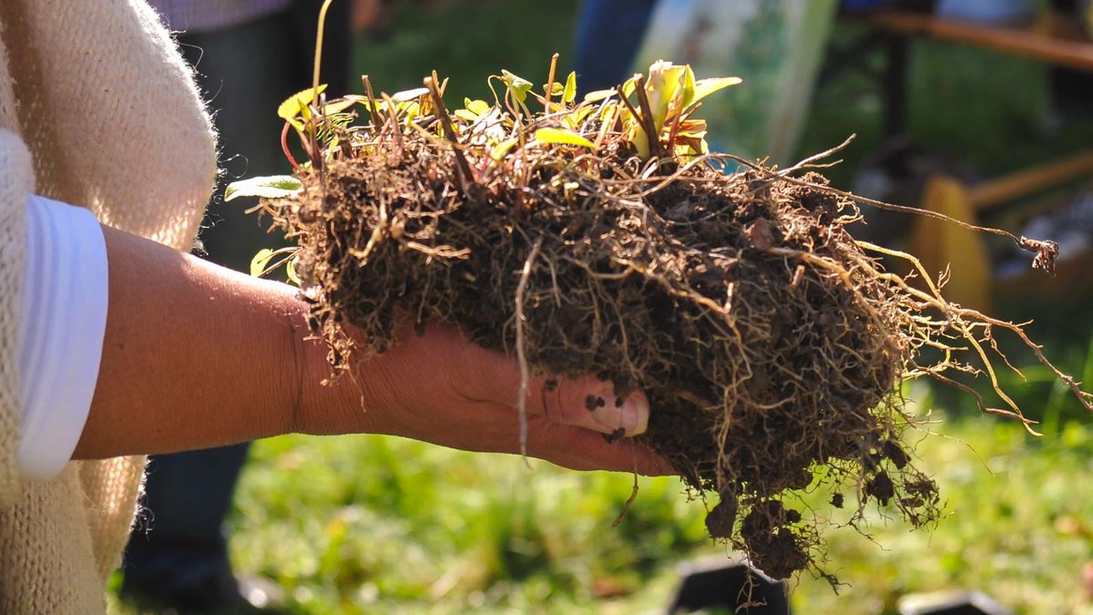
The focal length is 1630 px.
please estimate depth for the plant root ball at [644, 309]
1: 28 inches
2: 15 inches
1
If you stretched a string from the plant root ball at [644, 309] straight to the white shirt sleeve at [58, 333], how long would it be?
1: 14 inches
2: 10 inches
2
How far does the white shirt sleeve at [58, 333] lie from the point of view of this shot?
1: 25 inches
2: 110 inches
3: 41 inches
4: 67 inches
1
